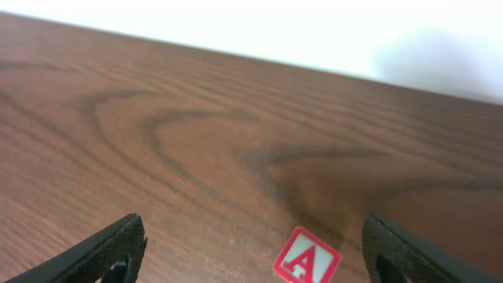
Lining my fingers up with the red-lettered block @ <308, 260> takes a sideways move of 3.3 centimeters right.
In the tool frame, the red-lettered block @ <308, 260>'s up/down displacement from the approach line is 4.9 centimeters down.
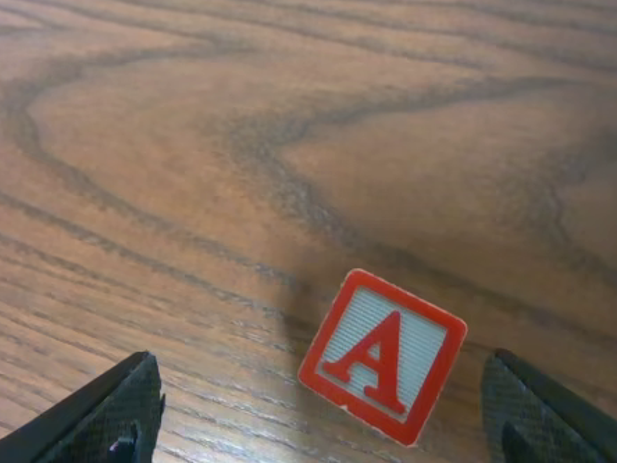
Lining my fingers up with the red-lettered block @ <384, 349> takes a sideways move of 1.5 centimeters right.
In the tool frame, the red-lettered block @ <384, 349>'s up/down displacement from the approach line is 0.6 centimeters up.
